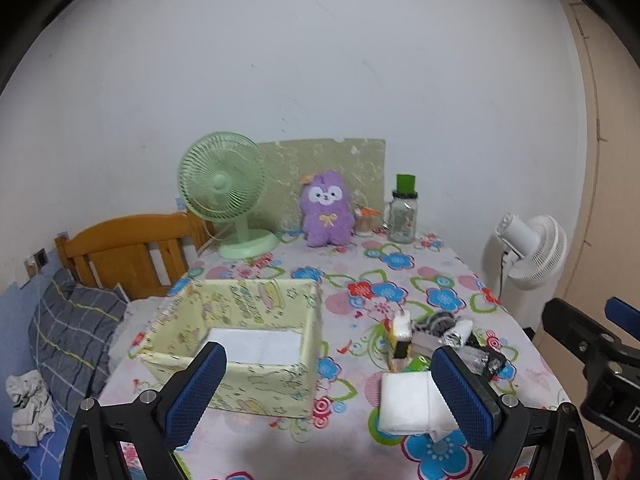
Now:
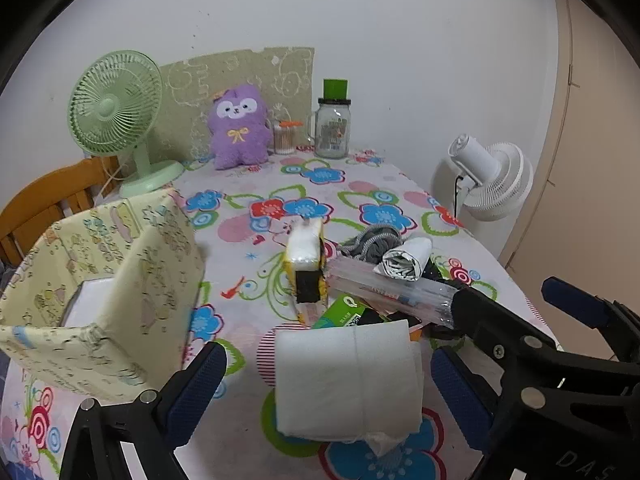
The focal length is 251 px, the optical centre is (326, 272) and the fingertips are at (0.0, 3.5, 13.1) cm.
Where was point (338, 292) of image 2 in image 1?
[416, 353]
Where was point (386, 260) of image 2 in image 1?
[445, 336]
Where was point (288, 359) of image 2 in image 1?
[391, 388]
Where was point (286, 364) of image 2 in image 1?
[389, 390]
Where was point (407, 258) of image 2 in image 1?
[456, 335]
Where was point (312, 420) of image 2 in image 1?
[403, 420]
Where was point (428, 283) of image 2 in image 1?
[468, 349]
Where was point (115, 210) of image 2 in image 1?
[263, 286]
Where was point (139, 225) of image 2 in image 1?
[282, 299]
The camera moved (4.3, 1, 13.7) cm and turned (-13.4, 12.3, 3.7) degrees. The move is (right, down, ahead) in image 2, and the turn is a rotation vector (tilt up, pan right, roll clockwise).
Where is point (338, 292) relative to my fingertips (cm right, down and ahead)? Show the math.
Same point in image 1: (416, 353)
Lens distortion: too large to triangulate
Depth by eye ≈ 20.4 cm
Right of the camera = (x − centre x) × depth ÷ focal length = (338 − 326) × 20.4 ÷ 251 = 1.0 cm
Down from the camera = (y − centre y) × depth ÷ focal length = (292 − 272) × 20.4 ÷ 251 = 1.6 cm
Offset = (right, down, depth) − fingertips = (1.0, 1.6, 20.4) − (0.0, 3.5, 13.1) = (1.0, -1.9, 7.3) cm
Would the fingertips close on that exact spot? no
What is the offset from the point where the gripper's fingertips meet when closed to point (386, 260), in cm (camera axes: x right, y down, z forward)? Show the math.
Same point in image 1: (445, 336)
Lens distortion: too large to triangulate
Depth by eye ≈ 16.5 cm
Right of the camera = (x − centre x) × depth ÷ focal length = (386 − 326) × 16.5 ÷ 251 = 3.9 cm
Down from the camera = (y − centre y) × depth ÷ focal length = (260 − 272) × 16.5 ÷ 251 = -0.8 cm
Offset = (right, down, depth) − fingertips = (3.9, -0.8, 16.5) − (0.0, 3.5, 13.1) = (3.9, -4.3, 3.4) cm
Would the fingertips close on that exact spot? no
